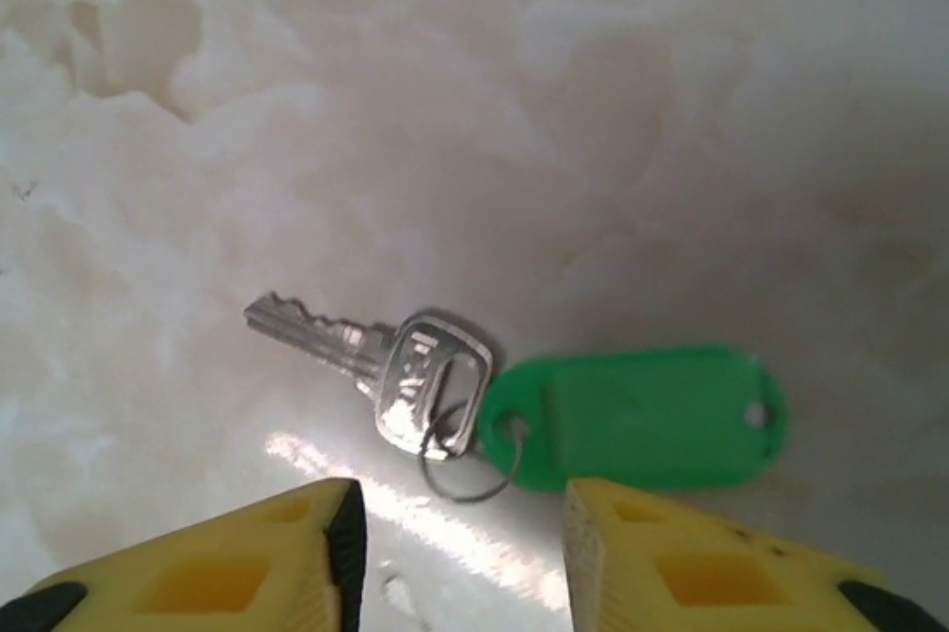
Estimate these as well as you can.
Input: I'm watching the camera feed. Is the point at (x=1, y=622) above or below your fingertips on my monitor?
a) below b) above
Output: a
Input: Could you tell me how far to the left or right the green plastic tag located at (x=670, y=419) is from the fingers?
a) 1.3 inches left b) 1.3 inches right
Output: b
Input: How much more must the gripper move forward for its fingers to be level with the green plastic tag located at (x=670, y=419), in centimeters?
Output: 1.6 centimeters
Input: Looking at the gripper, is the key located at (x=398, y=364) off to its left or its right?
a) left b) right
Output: a
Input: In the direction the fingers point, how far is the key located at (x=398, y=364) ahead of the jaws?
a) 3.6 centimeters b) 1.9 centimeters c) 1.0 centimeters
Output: a
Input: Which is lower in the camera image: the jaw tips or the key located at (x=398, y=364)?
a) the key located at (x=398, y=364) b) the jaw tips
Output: b
